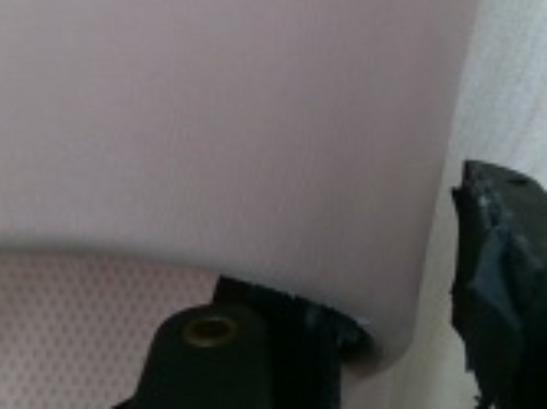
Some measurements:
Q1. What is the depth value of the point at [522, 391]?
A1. 0.076m

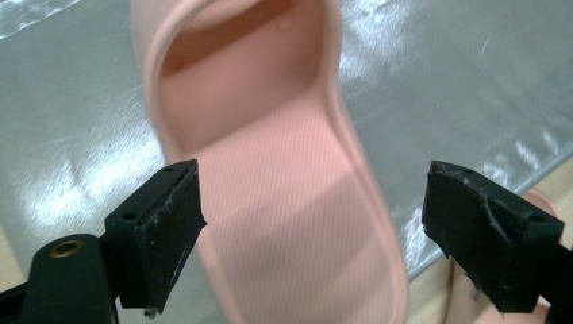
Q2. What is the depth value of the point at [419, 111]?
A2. 0.174m

